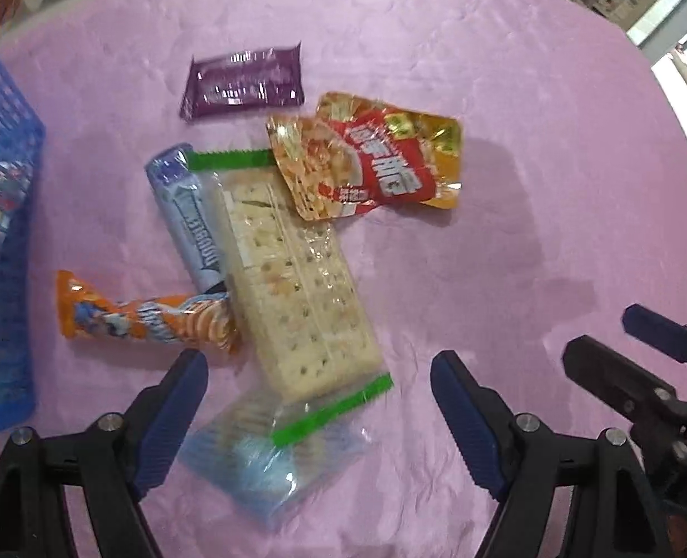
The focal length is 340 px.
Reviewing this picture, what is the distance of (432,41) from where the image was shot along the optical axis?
0.187m

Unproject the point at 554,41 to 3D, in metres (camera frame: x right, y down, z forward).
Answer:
(0.205, -0.215, 0.214)

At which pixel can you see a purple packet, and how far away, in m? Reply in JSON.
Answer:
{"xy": [242, 80], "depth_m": 0.156}

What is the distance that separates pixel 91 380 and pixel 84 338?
0.020 m

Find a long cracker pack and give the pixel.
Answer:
(295, 277)

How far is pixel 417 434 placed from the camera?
0.141 meters

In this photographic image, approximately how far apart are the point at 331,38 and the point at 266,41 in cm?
4.1

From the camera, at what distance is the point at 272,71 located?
0.160m

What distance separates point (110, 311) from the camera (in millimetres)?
114

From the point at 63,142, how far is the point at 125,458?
18.8 cm

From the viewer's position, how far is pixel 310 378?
0.130 meters

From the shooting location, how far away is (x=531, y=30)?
0.693ft

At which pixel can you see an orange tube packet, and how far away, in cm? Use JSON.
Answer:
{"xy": [145, 318], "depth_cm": 11.5}

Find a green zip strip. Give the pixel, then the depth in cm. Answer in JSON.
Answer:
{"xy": [332, 413], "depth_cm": 13.5}

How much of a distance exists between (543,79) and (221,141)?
0.240 m

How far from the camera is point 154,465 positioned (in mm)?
63

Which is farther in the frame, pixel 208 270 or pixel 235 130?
pixel 235 130

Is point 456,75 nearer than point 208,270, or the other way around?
point 208,270

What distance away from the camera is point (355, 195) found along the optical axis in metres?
0.154

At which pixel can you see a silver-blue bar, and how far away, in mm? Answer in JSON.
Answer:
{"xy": [190, 216], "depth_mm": 129}

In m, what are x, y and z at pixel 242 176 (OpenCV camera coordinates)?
(-0.042, -0.043, 0.134)

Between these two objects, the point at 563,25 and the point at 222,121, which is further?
the point at 563,25
